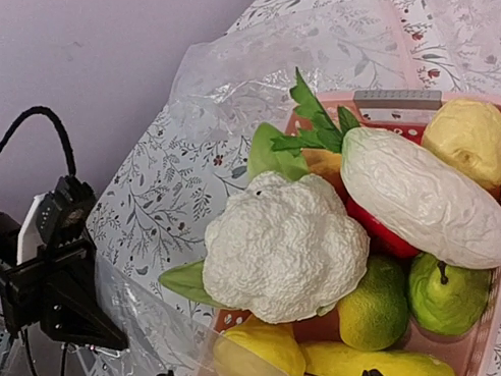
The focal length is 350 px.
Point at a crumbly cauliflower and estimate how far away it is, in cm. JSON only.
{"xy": [286, 251], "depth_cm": 20.9}
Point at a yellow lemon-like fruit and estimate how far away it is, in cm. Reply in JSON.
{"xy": [467, 133], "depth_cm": 18.7}
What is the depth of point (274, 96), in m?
0.460
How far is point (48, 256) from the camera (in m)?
0.241
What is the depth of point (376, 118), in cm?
30.2
